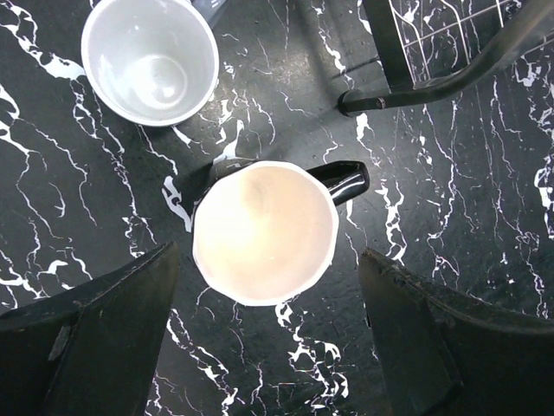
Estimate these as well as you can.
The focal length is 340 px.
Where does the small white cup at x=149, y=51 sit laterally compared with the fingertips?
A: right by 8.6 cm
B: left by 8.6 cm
B
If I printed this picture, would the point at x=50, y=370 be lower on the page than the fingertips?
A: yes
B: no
A
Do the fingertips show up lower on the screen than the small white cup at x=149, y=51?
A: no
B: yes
B
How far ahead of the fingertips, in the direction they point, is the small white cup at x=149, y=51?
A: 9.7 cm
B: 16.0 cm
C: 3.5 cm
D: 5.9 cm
B
